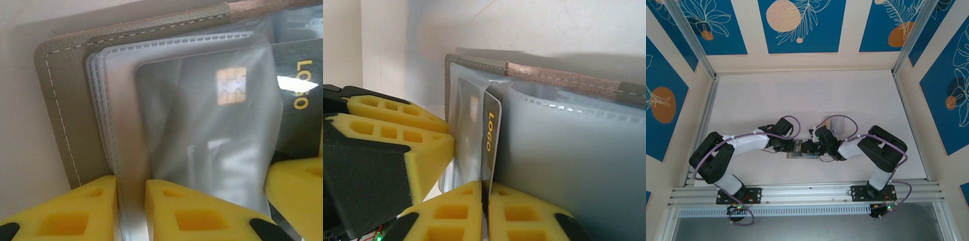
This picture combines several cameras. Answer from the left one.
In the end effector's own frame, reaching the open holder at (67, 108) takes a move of 0.019 m to the left, 0.031 m up and 0.001 m forward.
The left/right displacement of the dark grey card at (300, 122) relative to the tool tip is 0.053 m to the right.
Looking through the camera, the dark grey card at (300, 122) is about 0.090 m away.
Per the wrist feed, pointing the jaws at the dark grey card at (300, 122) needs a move up.
